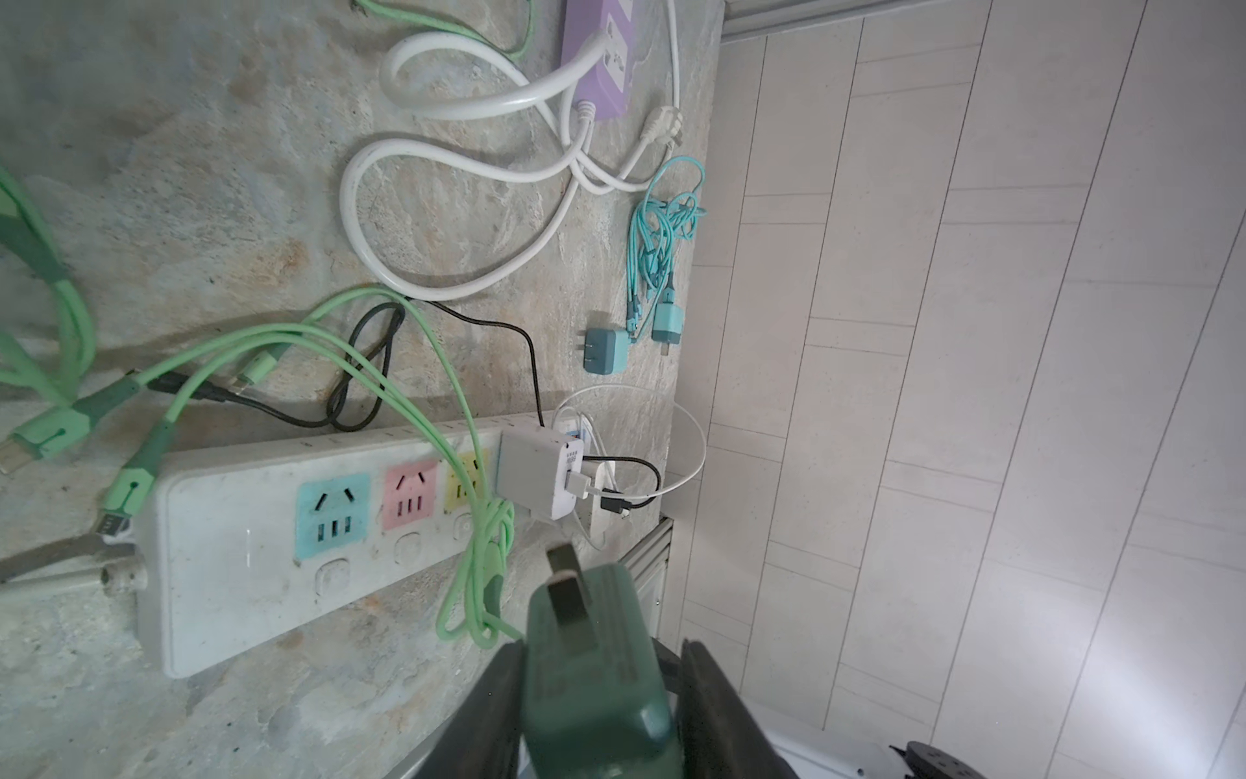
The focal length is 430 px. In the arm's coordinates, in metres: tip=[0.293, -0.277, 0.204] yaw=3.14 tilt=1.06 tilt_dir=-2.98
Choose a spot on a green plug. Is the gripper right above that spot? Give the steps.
Green plug: pixel (136, 480)
Where the gripper would land: (228, 487)
Offset right in the image: about -0.022 m
Offset up in the image: about 0.012 m
Image right, in the arm's axes = (cos(yaw), sin(yaw)) = (cos(3.14), sin(3.14)) = (-1.000, 0.002)
Image up, in the arm's axes = (-sin(yaw), cos(yaw)) = (-0.002, -1.000)
Move = offset right * image right + offset up * image up = -0.022 * (-1.000, 0.002) + 0.012 * (-0.002, -1.000) = (0.022, -0.012) m
Target = tip + move = (0.293, -0.277) + (0.022, -0.012) = (0.315, -0.289) m
Length of the move = sqrt(0.022^2 + (-0.012)^2) = 0.025 m
Lined up (within 0.02 m)? 0.025 >= 0.02, so no
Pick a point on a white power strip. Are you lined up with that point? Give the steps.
White power strip: pixel (279, 528)
Where the gripper would land: (228, 487)
Offset right in the image: about 0.013 m
Offset up in the image: about -0.024 m
Image right, in the arm's axes = (cos(yaw), sin(yaw)) = (cos(3.14), sin(3.14)) = (-1.000, 0.002)
Image up, in the arm's axes = (-sin(yaw), cos(yaw)) = (-0.002, -1.000)
Move = offset right * image right + offset up * image up = 0.013 * (-1.000, 0.002) + (-0.024) * (-0.002, -1.000) = (-0.013, 0.024) m
Target = tip + move = (0.293, -0.277) + (-0.013, 0.024) = (0.280, -0.253) m
Length of the move = sqrt((-0.013)^2 + 0.024^2) = 0.027 m
Lined up (within 0.02 m)? 0.027 >= 0.02, so no
